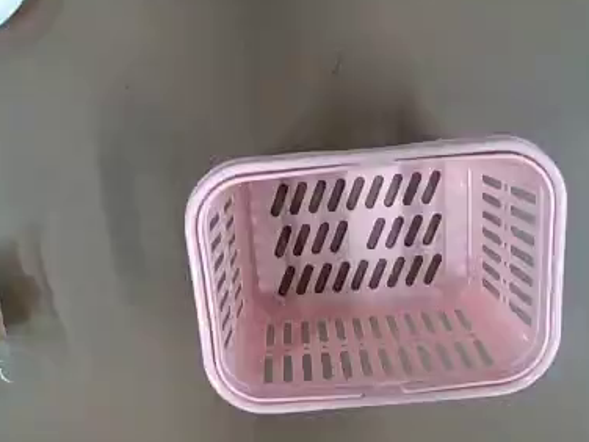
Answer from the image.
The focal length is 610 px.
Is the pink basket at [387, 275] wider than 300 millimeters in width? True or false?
False
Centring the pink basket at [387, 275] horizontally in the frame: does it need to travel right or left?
left
